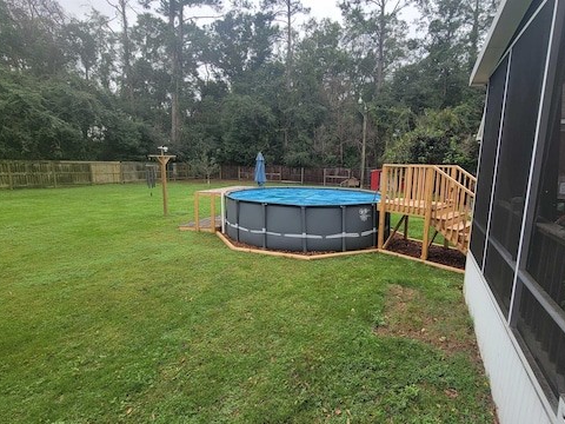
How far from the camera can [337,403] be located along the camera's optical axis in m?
2.31

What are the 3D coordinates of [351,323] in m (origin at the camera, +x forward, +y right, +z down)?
(3.38, 0.82, 1.30)

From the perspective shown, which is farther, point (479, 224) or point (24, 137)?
point (24, 137)

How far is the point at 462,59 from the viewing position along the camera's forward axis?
2346cm

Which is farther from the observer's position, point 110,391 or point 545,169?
point 110,391

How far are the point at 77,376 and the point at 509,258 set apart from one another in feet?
12.4

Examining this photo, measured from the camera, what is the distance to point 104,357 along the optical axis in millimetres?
3081

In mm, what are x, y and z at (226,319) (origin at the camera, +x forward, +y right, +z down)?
(3645, -641, 1291)

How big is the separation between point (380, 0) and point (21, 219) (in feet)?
98.1

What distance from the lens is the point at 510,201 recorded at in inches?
86.8

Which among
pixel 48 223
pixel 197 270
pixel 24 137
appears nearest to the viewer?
pixel 197 270

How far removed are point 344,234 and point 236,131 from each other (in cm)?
2228

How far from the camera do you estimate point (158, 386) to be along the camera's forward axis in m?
2.63

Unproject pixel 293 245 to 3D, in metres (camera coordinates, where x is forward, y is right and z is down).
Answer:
(6.22, 0.27, 0.71)

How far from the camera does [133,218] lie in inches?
388

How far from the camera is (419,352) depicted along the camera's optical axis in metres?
2.81

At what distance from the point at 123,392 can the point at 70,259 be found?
4375 millimetres

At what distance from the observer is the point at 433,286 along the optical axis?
4276 millimetres

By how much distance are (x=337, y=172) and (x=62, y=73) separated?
22.7 metres

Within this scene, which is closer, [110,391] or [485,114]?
[110,391]

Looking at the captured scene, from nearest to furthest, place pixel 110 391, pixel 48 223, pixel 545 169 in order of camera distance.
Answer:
pixel 545 169, pixel 110 391, pixel 48 223

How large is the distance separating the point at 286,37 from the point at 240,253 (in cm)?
2917

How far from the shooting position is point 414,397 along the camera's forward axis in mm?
2279
